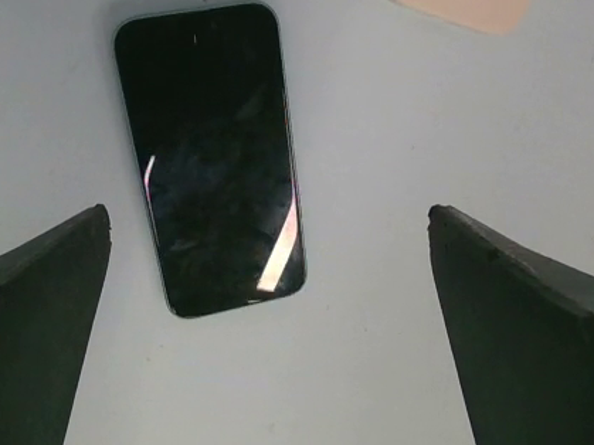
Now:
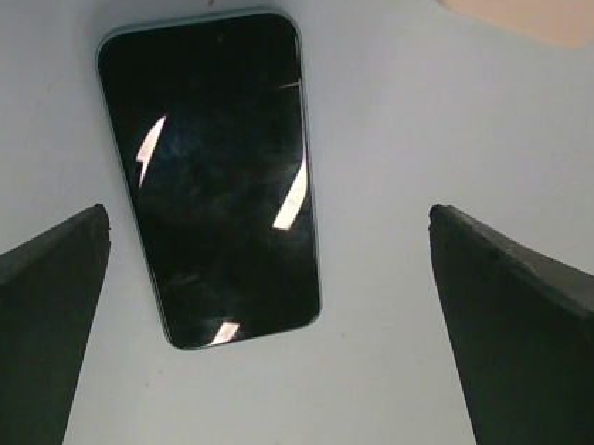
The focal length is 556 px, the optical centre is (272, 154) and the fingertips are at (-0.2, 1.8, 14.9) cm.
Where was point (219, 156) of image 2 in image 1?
[213, 129]
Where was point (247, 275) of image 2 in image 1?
[239, 242]
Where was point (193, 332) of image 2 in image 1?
[192, 300]
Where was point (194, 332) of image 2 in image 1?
[193, 300]
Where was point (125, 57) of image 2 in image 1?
[136, 41]
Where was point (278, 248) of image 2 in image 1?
[266, 215]
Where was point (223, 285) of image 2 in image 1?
[218, 252]
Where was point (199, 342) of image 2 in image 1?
[197, 310]
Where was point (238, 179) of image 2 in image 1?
[230, 150]
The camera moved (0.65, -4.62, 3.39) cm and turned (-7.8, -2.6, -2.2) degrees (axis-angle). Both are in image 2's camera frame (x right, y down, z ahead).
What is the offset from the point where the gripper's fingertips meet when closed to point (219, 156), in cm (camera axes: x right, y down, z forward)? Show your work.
In image 1: (213, 129)
Lens distortion: small
With the camera's turn undone = (213, 129) rotated by (7.8, 2.6, 2.2) degrees = (240, 51)
Disparity in y = 51 - 156 = -105 px
Pixels from centre = 51 - 154 = -103 px
Depth = (focal length × move down - pixels from centre × move ahead) / disparity = (556 × (-4.62) - (-103) × 3.39) / (-105) = (-2568.72 - (-349.17)) / (-105) = -2219.55 / (-105) = 21.1 cm
Right of the camera = (x - centre x) × depth / focal length = (219 - 272) × 21.1 / 556 = -2.0 cm
Down from the camera = (y - centre y) × depth / focal length = (156 - 154) × 21.1 / 556 = 0.1 cm
From the fingertips = (right, down, depth) - fingertips = (-2.0, 0.1, 21.1) - (-0.2, 1.8, 14.9) = (-1.8, -1.7, 6.2) cm
Would closing now pinch that exact spot? no
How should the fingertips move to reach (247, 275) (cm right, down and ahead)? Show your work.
In image 1: (239, 242)
Lens distortion: small
With the camera's turn undone = (239, 242) rotated by (7.8, 2.6, 2.2) degrees = (263, 165)
Disparity in y = 165 - 275 = -110 px
Pixels from centre = 165 - 154 = 11 px
Depth = (focal length × move down - pixels from centre × move ahead) / disparity = (556 × (-4.62) - 11 × 3.39) / (-110) = (-2568.72 - 37.29) / (-110) = -2606.01 / (-110) = 23.7 cm
Right of the camera = (x - centre x) × depth / focal length = (247 - 272) × 23.7 / 556 = -1.1 cm
Down from the camera = (y - centre y) × depth / focal length = (275 - 154) × 23.7 / 556 = 5.2 cm
From the fingertips = (right, down, depth) - fingertips = (-1.1, 5.2, 23.7) - (-0.2, 1.8, 14.9) = (-0.9, 3.4, 8.8) cm
Would closing now pinch that exact spot? no
